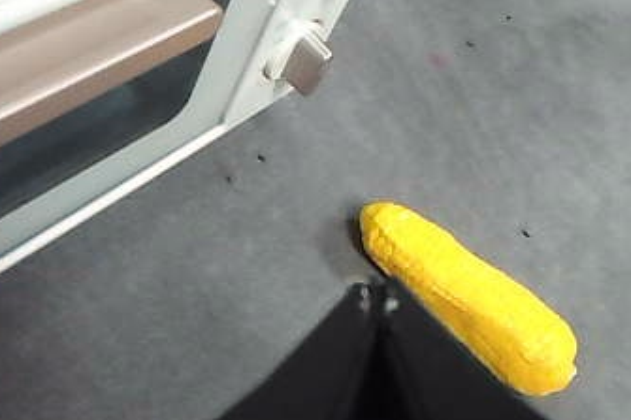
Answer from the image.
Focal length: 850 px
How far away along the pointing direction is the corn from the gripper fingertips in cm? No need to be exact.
27
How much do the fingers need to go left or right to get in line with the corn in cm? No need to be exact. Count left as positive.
-4
